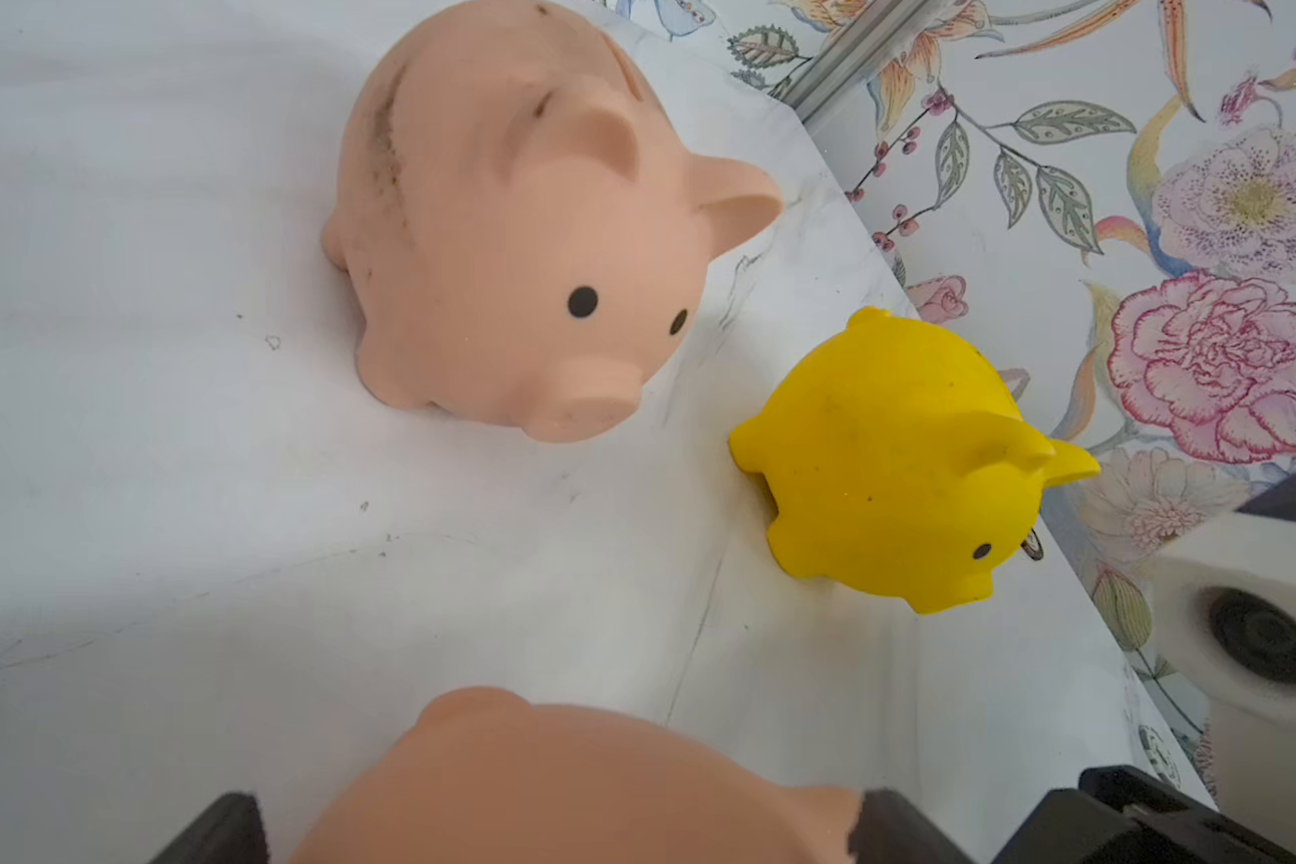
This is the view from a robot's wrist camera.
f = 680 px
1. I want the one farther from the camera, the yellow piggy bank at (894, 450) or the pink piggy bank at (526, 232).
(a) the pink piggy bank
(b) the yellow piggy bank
b
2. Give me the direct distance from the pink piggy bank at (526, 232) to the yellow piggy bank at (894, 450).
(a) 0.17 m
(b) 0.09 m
a
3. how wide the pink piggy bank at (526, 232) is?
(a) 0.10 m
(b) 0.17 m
a
